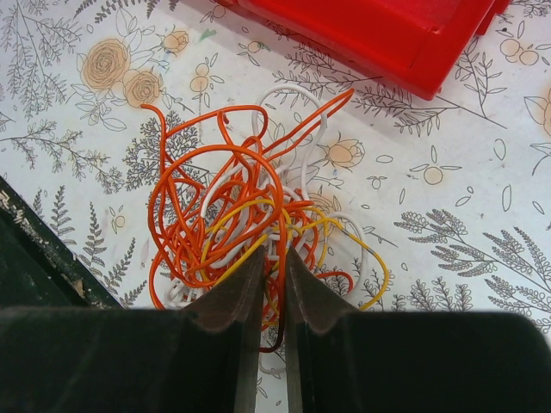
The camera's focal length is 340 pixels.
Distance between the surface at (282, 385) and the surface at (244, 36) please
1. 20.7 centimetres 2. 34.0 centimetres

1

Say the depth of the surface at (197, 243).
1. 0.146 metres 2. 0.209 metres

1

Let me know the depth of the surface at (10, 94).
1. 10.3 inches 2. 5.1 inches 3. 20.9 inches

1

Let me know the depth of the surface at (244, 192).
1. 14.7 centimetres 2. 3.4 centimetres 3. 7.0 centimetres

1

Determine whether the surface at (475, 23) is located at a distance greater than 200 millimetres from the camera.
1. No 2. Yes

1

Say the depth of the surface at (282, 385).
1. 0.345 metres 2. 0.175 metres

2

